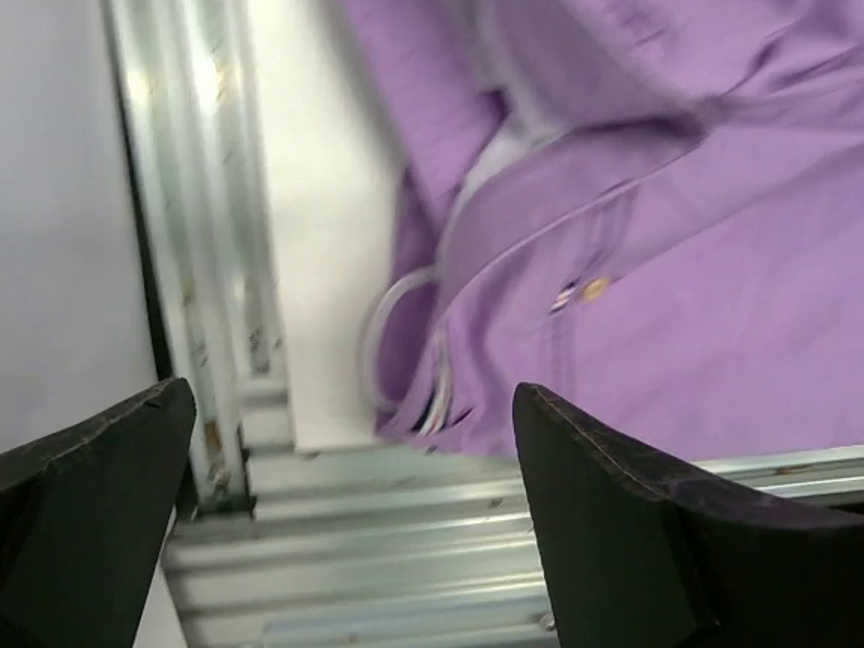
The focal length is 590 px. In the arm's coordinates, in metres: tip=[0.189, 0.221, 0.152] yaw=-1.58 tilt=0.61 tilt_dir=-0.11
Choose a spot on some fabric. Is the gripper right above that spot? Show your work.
Fabric: pixel (729, 275)
Spot straight below the gripper: (342, 282)
Gap right in the image ≈ 0.198 m
Gap up in the image ≈ 0.001 m
Image right, in the arm's axes = (cos(yaw), sin(yaw)) = (cos(-1.58), sin(-1.58)) = (-0.009, -1.000)
Image up, in the arm's axes = (-sin(yaw), cos(yaw)) = (1.000, -0.009)
Move = gap right · image right + gap up · image up = 0.198 · (-0.009, -1.000) + 0.001 · (1.000, -0.009) = (-0.001, -0.198) m
Target = tip + move = (0.189, 0.221) + (-0.001, -0.198) = (0.188, 0.023) m
Length of the move = √((-0.001)² + (-0.198)²) = 0.198 m
Lined up (within 0.02 m)? 0.198 ≥ 0.02, so no
